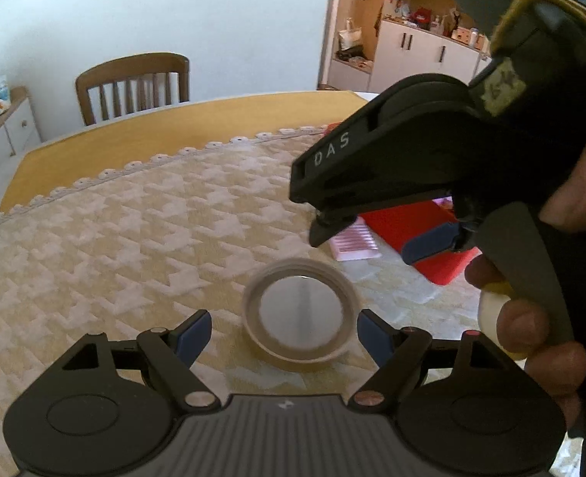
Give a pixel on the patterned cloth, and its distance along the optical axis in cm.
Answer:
(133,234), 22.8 cm

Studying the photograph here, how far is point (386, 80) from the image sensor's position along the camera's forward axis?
219.5 cm

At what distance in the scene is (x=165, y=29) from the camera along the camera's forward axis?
0.77 m

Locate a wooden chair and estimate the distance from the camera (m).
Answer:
(133, 84), 0.846 m

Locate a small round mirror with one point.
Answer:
(301, 318)

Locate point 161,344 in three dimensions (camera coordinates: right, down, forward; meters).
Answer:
(-0.043, 0.035, 0.083)

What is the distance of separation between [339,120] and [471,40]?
200.4 cm

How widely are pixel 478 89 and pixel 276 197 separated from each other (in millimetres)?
228

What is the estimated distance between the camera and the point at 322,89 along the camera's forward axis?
2.75m

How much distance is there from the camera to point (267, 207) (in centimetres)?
27.0

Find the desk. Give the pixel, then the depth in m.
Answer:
(95, 142), 0.338 m

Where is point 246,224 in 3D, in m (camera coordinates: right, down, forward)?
(-0.041, -0.013, 0.252)

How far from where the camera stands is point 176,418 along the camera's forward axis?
0.168 ft

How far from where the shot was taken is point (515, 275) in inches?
3.32

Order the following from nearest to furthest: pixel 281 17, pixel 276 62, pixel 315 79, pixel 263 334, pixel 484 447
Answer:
1. pixel 484 447
2. pixel 263 334
3. pixel 281 17
4. pixel 276 62
5. pixel 315 79

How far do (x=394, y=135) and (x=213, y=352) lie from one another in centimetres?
15.8

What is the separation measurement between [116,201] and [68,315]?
0.437 ft

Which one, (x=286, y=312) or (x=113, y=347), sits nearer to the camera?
(x=113, y=347)

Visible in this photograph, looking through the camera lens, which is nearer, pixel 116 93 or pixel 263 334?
pixel 263 334

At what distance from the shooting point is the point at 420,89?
7.4cm

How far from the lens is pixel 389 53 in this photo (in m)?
2.03
